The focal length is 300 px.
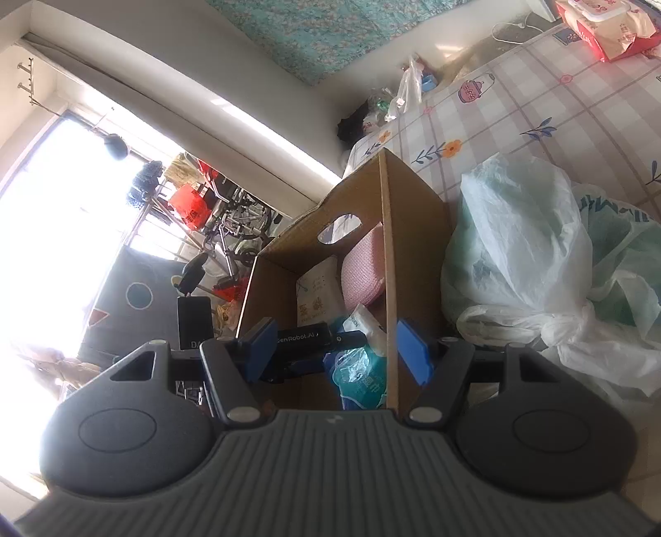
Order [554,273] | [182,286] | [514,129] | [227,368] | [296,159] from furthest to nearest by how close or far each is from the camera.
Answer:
1. [182,286]
2. [296,159]
3. [514,129]
4. [554,273]
5. [227,368]

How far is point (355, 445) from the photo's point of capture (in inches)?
1.91

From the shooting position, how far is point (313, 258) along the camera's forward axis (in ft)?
1.672

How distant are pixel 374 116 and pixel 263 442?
6.078ft

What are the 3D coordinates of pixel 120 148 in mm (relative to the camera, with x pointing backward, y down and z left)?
(-1843, -786, 1639)

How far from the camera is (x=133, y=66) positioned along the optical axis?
1171mm

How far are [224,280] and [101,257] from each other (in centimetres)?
125.6

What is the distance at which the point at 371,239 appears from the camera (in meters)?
0.405

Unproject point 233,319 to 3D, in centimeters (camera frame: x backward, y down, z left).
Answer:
(-218.1, 50.2, 75.7)

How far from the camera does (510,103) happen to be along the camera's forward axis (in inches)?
14.54

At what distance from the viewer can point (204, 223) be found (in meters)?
2.096

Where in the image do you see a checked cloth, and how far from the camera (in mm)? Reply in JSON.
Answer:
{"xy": [578, 103], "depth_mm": 264}

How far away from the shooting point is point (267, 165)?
173.6 cm

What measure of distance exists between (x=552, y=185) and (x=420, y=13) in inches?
67.91

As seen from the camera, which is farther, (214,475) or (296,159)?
(296,159)

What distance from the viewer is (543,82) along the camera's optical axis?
0.326m

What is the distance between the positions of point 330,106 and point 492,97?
169.0cm

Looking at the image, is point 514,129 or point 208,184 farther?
point 208,184
